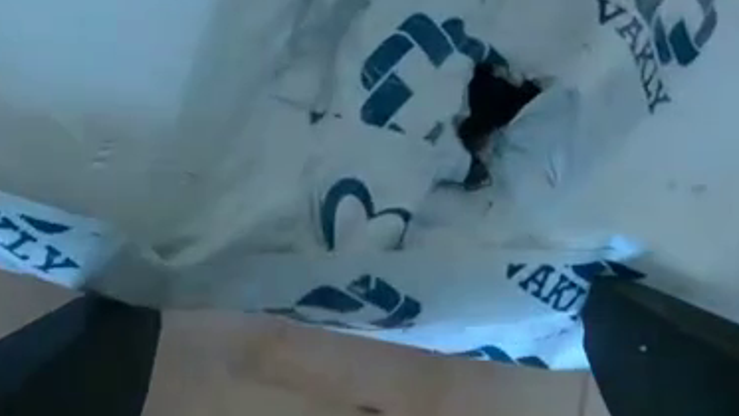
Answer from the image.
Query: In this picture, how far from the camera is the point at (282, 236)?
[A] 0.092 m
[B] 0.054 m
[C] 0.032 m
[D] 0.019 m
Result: [A]
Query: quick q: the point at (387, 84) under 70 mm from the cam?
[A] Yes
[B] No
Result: [B]
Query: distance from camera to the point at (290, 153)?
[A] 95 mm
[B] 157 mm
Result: [A]
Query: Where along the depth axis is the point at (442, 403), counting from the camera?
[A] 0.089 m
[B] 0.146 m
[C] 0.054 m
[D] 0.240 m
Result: [B]
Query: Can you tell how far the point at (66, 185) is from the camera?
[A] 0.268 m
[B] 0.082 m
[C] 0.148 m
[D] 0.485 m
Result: [B]
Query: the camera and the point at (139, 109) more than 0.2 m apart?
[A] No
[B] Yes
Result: [A]
